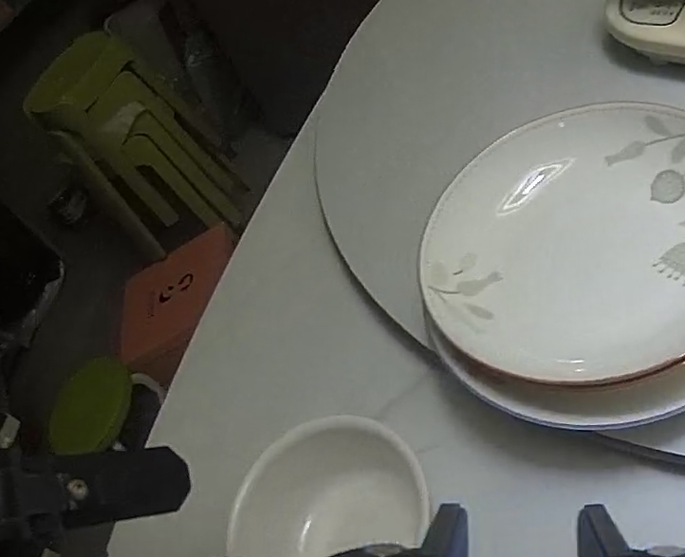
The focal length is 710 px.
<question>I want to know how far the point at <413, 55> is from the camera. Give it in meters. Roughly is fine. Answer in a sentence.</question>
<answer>Along the camera's viewing axis, the point at <413, 55> is 0.63 m out.</answer>
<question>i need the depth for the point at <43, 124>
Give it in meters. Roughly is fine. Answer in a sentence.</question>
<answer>From the lens, the point at <43, 124> is about 1.64 m away.</answer>
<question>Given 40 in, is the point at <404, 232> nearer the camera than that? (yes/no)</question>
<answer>yes</answer>
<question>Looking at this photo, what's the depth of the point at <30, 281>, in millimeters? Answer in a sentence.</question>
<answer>Seen from the camera, the point at <30, 281> lies at a depth of 2125 mm.</answer>
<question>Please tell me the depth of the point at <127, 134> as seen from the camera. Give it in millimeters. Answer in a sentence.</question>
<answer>The point at <127, 134> is at a depth of 1669 mm.</answer>
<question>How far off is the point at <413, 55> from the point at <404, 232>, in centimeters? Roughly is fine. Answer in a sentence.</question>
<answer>The point at <413, 55> lies at a distance from the point at <404, 232> of about 23 cm.</answer>
